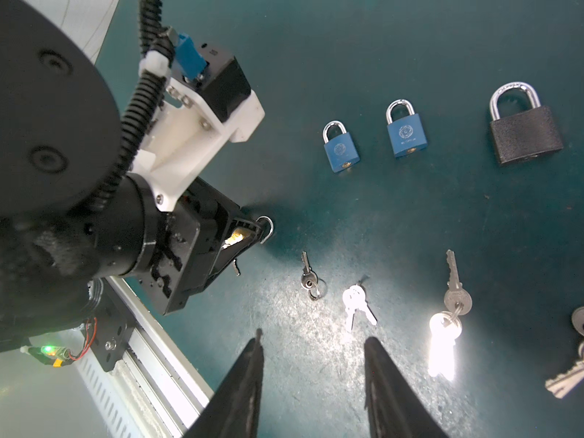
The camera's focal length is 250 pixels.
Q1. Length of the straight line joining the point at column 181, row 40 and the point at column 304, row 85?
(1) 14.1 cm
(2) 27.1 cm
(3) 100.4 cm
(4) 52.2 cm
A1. (1)

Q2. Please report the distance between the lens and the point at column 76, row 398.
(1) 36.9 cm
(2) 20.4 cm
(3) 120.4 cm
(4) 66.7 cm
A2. (1)

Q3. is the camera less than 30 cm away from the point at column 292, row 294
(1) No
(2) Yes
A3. (2)

